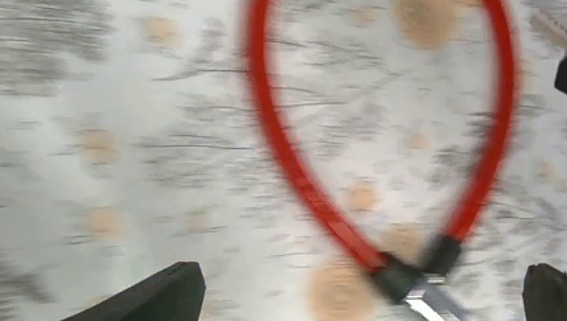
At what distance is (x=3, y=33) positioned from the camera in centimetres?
26.8

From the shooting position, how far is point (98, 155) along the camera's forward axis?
27.5 cm

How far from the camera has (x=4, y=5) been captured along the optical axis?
0.269 m

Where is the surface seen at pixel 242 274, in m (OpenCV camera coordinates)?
(-0.020, 0.058, 0.290)

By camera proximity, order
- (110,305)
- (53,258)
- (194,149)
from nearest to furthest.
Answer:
1. (110,305)
2. (53,258)
3. (194,149)

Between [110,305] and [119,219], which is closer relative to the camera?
[110,305]

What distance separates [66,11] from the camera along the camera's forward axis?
0.276 meters

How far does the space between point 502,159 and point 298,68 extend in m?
0.137

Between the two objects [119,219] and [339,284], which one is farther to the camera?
[339,284]

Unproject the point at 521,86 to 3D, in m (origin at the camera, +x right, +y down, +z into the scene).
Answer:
(0.154, -0.048, 0.354)

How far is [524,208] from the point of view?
1.142 ft

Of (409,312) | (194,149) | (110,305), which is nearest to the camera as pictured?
(110,305)

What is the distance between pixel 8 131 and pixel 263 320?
5.68 inches

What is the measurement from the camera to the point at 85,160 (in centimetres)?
27.3

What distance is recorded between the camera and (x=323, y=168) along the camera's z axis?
12.12 inches

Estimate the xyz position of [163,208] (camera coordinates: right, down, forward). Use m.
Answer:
(-0.056, 0.023, 0.281)

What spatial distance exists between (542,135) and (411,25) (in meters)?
0.116

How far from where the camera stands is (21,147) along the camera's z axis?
10.47 inches

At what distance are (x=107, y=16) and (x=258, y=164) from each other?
0.097 meters

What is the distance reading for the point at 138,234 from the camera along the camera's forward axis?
277 mm

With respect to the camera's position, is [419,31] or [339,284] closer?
[339,284]

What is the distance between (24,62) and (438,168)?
0.710 ft

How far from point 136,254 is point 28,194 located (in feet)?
0.170
